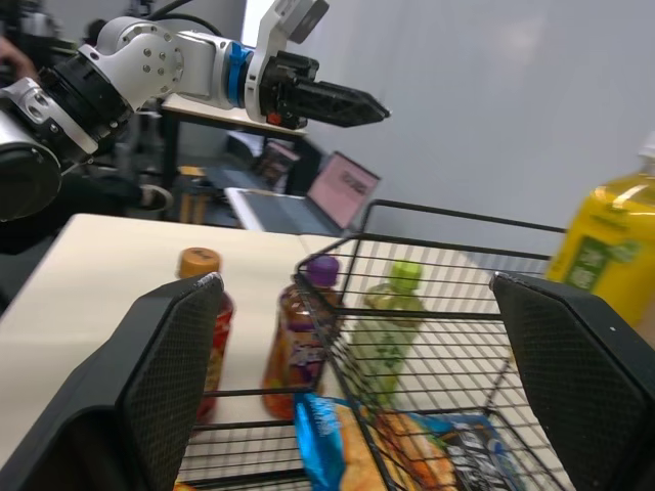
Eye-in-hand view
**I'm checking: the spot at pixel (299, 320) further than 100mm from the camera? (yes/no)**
yes

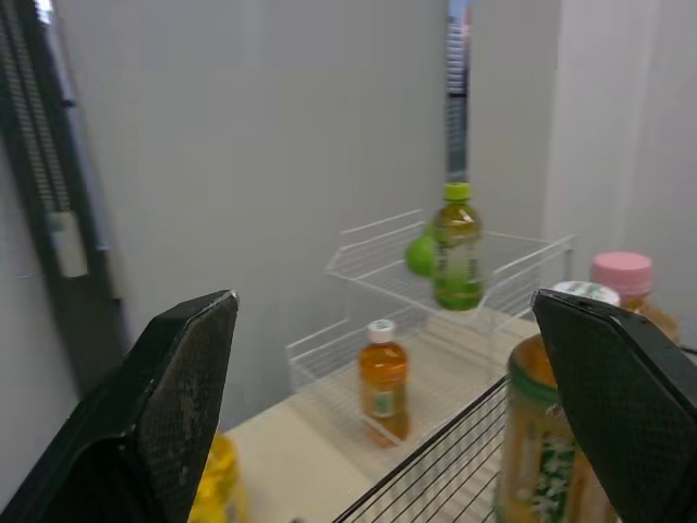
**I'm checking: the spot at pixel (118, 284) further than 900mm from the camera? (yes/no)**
no

